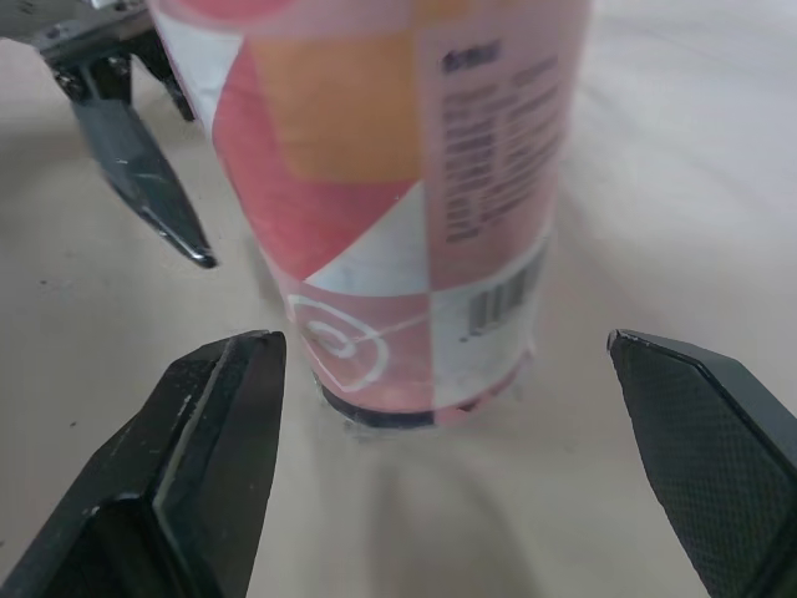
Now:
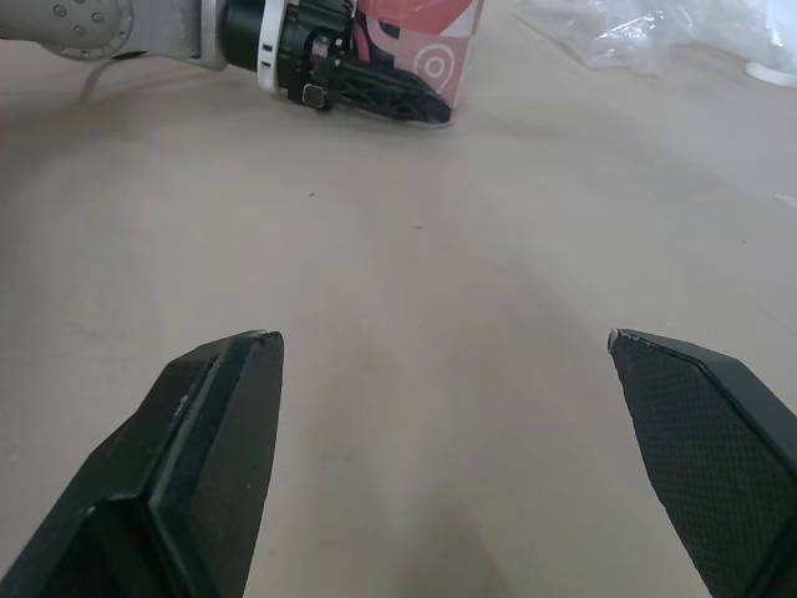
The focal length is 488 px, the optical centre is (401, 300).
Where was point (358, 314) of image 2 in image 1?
hidden
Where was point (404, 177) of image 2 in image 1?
hidden
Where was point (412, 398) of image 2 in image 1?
hidden
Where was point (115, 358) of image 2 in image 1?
hidden
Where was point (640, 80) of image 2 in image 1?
out of view
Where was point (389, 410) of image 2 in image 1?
[610, 389]
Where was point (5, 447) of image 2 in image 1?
hidden
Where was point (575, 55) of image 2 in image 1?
out of view
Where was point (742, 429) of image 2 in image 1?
on the gripper
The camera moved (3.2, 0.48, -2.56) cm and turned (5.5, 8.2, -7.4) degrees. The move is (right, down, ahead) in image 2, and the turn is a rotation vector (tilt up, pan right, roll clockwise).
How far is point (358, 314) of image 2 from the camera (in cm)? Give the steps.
Match in image 1: hidden, so can't triangulate
Depth ≈ 17.0 cm
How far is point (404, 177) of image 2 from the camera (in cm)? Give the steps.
Match in image 1: hidden, so can't triangulate
Depth ≈ 24.5 cm
